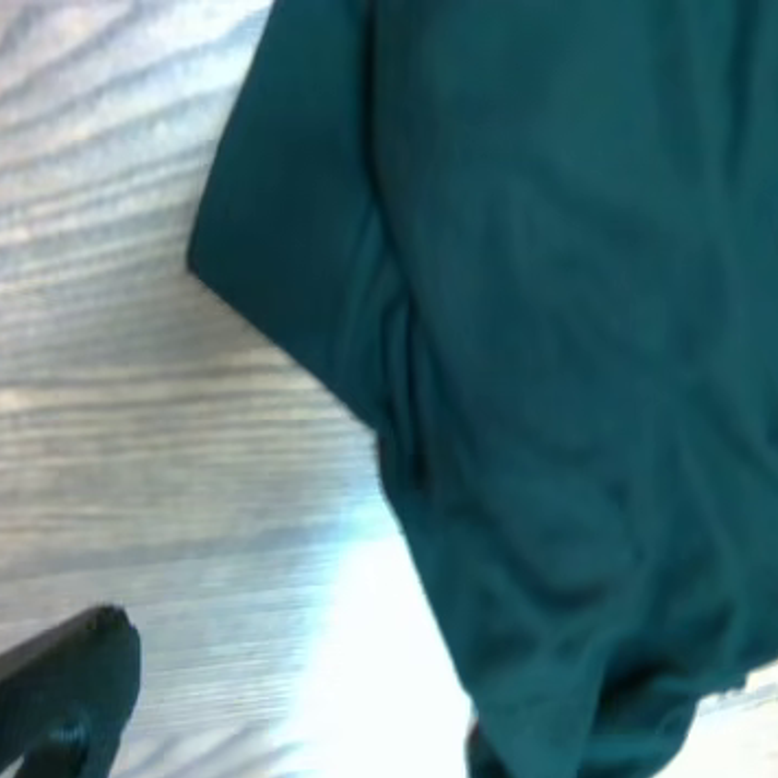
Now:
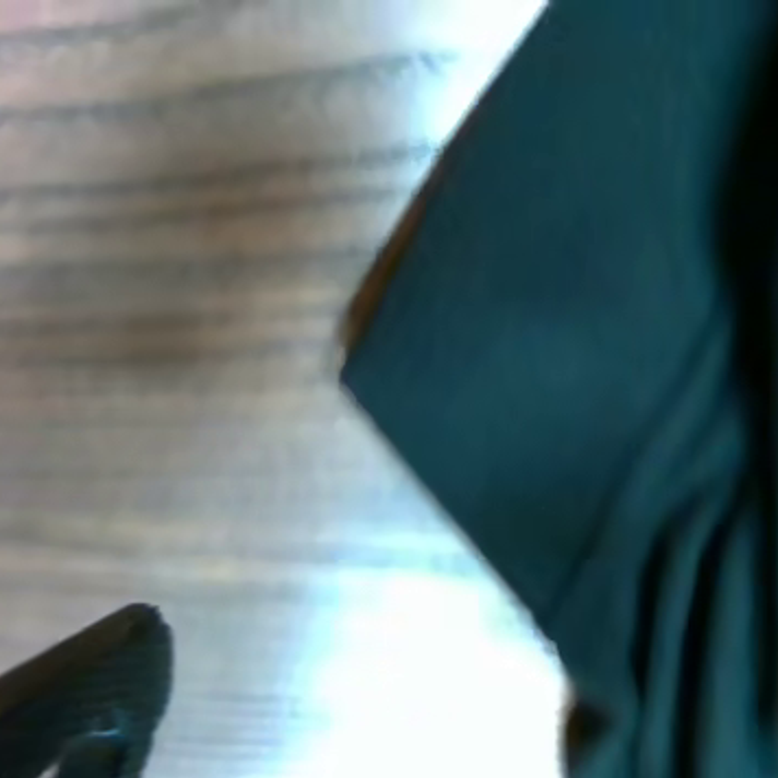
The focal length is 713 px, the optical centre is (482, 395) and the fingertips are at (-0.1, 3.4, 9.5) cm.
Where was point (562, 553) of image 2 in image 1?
[323, 330]
